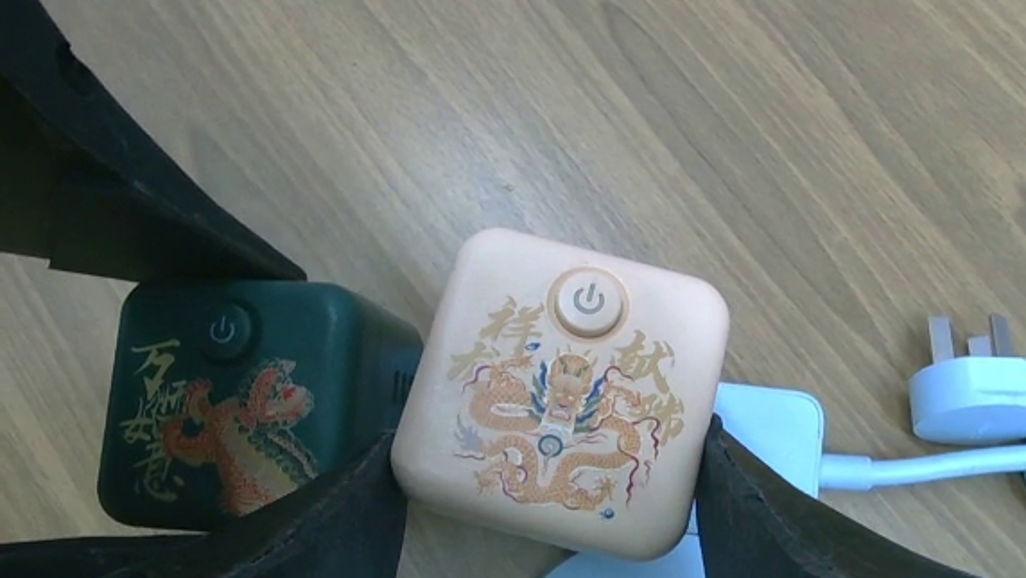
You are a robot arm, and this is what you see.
Is the 3.3 centimeters opening of the gripper wide enough for the peach cube plug @ (565, 390)?
=> No.
If a person carried the white three-pin plug @ (978, 390) to the peach cube plug @ (565, 390), would they be moving it farther from the camera or closer to the camera?
=> Closer.
To get to the green cube @ (225, 413) in this view, which way must the peach cube plug @ (565, 390) slide, left or right?
=> Left.
